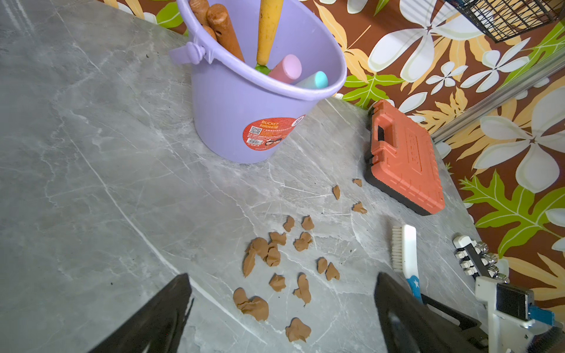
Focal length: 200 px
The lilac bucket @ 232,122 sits 0.246m from the camera.
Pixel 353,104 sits 0.640m from the camera.
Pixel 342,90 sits 0.595m from the camera.
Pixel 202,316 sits 0.227m from the camera.
